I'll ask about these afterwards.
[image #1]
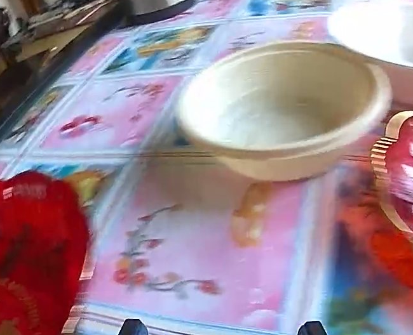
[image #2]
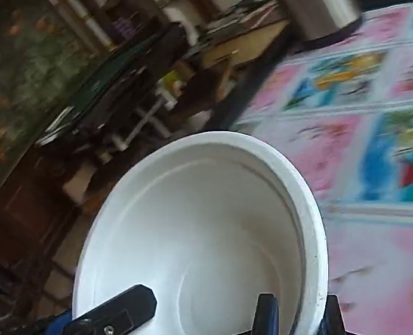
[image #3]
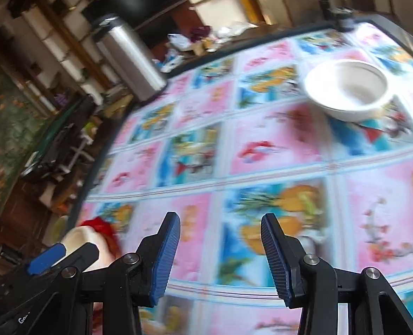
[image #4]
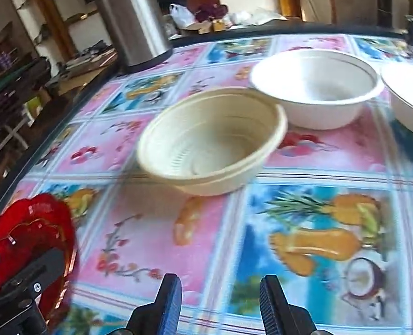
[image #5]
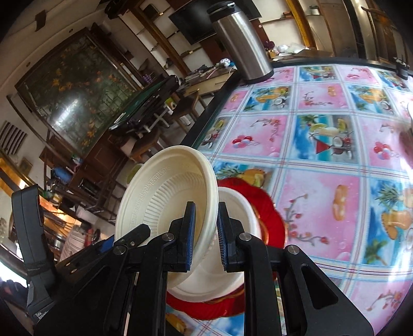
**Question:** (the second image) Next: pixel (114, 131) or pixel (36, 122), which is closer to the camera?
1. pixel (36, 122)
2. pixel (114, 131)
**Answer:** 2

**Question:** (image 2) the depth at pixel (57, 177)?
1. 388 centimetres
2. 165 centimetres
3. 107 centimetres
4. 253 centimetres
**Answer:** 4

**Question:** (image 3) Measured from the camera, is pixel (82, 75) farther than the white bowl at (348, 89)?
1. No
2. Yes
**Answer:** 2

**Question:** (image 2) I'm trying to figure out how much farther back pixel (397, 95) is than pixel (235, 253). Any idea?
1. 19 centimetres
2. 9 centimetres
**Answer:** 1

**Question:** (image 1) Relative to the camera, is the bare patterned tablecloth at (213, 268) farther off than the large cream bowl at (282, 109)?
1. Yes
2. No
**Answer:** 2

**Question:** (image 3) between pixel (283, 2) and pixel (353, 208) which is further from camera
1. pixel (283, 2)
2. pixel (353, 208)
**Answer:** 1

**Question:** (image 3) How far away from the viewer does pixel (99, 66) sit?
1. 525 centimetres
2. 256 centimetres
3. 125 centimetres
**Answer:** 2

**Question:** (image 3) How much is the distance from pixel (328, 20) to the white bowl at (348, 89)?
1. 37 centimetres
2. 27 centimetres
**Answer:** 1

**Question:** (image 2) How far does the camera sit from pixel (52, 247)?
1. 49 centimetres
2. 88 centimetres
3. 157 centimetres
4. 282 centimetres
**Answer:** 4

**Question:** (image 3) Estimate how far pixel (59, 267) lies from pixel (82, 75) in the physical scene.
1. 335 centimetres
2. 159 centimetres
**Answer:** 1

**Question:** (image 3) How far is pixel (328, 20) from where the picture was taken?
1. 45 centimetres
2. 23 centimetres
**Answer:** 1

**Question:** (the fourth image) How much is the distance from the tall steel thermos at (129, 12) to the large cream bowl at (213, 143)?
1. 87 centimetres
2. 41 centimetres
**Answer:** 2

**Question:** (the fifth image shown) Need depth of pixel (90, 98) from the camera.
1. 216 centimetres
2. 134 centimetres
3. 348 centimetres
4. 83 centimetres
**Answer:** 1

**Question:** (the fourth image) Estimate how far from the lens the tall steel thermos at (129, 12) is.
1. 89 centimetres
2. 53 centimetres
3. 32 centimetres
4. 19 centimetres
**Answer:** 2

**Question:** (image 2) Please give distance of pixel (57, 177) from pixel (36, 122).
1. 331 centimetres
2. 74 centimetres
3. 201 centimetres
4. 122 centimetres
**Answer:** 2

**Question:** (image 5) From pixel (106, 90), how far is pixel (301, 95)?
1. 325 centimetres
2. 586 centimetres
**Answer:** 1

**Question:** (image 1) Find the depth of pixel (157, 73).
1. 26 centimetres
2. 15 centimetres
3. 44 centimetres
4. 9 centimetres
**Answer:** 3

